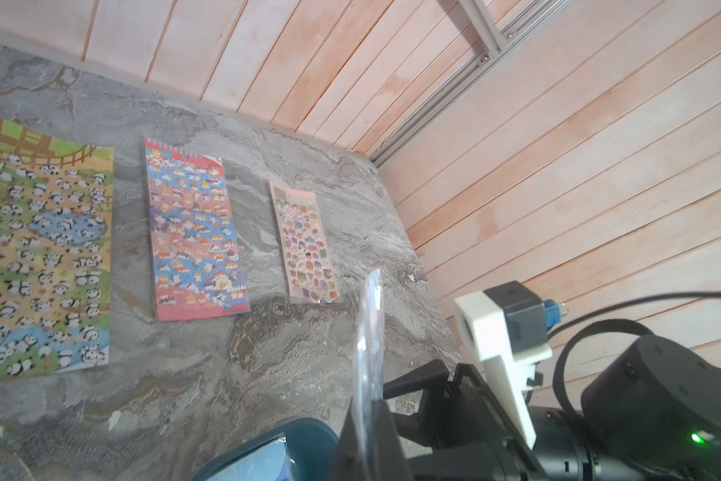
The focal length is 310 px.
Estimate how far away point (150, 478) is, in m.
0.251
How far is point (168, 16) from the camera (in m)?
0.397
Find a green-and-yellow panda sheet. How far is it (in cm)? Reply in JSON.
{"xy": [25, 251], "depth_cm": 26.0}
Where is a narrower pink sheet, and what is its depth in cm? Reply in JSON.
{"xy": [307, 241], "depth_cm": 50.4}
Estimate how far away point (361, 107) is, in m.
0.693
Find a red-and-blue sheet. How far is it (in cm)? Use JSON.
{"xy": [195, 237], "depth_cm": 37.2}
